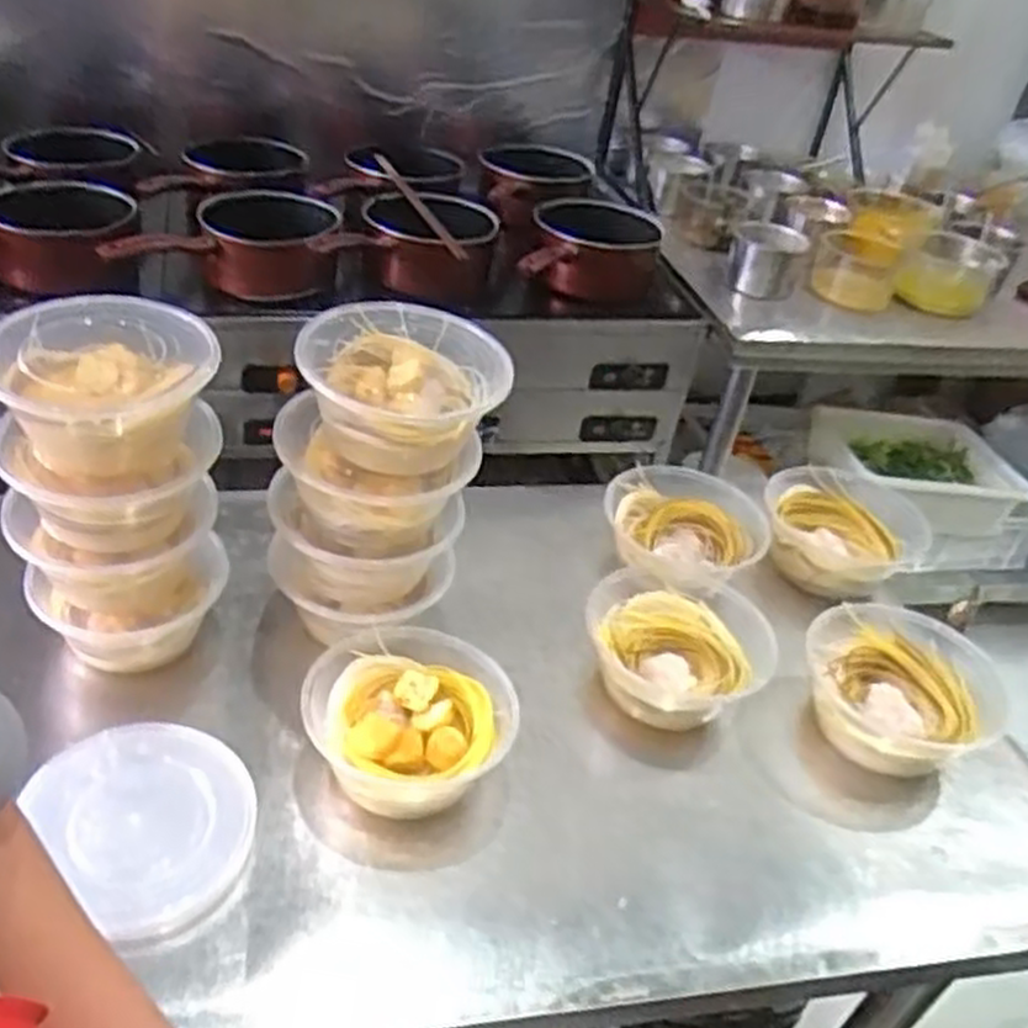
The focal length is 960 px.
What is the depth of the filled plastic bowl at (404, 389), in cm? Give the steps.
Edges: (298, 370), (514, 371)
Real size ≈ 17.6 cm
Size in the image = sqrt((514 - 298)^2 + (371 - 370)^2) = 216 px
Depth = focal length * real size / size in the image = 960 * 17.6 / 216 = 78.2 cm
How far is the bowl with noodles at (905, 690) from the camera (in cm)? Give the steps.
Edges: (809, 690), (1004, 691)
Real size ≈ 17.9 cm
Size in the image = sqrt((1004 - 809)^2 + (691 - 690)^2) = 195 px
Depth = focal length * real size / size in the image = 960 * 17.9 / 195 = 88.1 cm
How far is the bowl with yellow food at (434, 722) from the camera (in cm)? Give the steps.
Edges: (301, 719), (520, 719)
Real size ≈ 18.0 cm
Size in the image = 520 - 301 = 219 px
Depth = focal length * real size / size in the image = 960 * 18.0 / 219 = 78.9 cm
